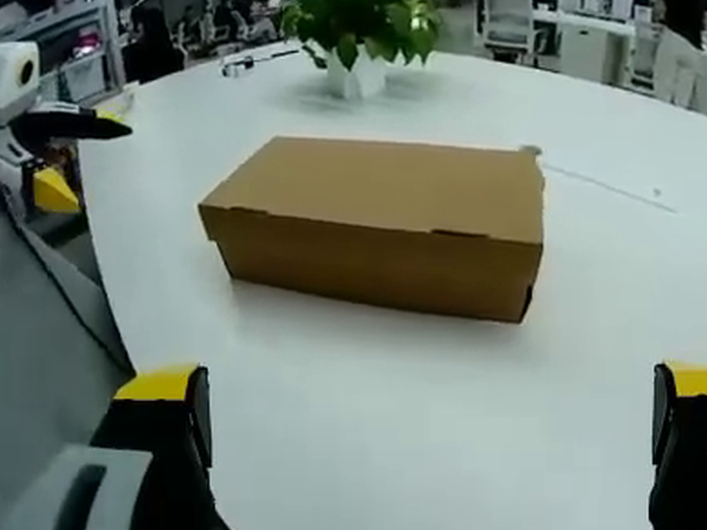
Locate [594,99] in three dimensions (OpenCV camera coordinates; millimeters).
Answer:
(563, -383, 713)

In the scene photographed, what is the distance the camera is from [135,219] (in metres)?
0.52

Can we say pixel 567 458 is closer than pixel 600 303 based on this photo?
Yes

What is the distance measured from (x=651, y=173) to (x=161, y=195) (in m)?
0.78

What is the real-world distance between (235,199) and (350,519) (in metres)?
0.27

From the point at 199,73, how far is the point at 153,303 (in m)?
1.35

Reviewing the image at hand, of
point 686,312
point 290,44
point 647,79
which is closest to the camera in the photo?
point 686,312

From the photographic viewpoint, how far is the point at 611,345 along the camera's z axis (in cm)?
26.5

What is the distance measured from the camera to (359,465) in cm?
23.8

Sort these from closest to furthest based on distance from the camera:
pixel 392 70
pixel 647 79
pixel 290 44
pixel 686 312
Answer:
1. pixel 686 312
2. pixel 392 70
3. pixel 290 44
4. pixel 647 79

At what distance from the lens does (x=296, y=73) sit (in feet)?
3.56

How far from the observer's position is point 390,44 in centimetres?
69.9

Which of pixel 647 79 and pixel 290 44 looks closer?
pixel 290 44

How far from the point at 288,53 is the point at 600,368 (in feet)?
5.20

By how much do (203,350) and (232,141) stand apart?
0.49 m

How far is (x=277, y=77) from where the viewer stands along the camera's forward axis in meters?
1.08

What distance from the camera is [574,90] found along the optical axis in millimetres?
768

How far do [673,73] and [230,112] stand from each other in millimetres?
2700

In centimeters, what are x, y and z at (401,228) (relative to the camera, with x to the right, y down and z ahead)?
(3.5, -2.6, 27.3)

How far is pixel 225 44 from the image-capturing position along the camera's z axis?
483.9cm

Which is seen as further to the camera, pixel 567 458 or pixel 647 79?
pixel 647 79

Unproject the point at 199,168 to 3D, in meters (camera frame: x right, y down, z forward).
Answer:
(-0.275, -0.156, 0.620)

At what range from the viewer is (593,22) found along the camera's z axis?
2.29 meters
